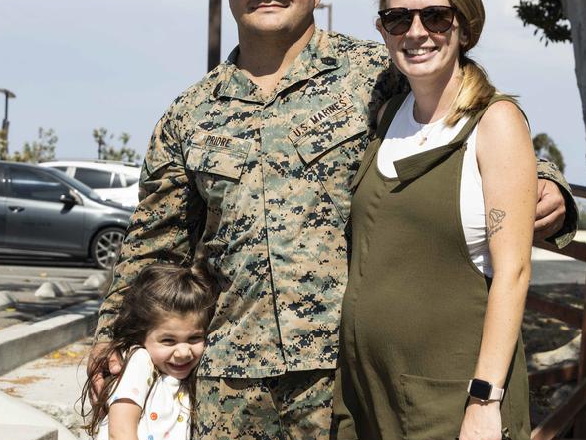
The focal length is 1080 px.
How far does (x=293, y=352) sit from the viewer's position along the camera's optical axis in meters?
2.87

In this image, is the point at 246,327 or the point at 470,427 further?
the point at 246,327

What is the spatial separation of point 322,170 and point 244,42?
499mm

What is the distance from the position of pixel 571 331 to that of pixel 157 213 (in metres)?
8.16

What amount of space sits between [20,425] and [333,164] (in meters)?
2.76

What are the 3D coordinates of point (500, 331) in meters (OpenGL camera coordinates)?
(0.45, -0.24, -2.36)

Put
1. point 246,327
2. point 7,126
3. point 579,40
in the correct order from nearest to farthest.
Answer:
point 246,327 → point 579,40 → point 7,126

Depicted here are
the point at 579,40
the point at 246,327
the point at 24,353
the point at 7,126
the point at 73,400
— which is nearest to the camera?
the point at 246,327

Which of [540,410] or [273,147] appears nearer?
[273,147]

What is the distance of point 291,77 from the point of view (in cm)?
311

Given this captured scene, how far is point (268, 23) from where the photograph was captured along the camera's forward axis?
306 centimetres

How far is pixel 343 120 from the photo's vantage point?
9.85ft

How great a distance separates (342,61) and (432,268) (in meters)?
0.90

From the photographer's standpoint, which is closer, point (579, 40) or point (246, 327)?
point (246, 327)

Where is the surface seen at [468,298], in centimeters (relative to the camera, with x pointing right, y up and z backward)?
(40, -18, -244)

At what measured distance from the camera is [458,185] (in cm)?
244

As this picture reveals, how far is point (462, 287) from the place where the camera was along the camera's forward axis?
244cm

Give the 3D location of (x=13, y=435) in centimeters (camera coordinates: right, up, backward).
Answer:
(-124, -96, -485)

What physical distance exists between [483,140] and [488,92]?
150 mm

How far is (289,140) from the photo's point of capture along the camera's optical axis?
3.02 metres

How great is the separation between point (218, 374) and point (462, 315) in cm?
80

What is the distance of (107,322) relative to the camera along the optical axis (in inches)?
131

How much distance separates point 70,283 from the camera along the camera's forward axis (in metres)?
12.7
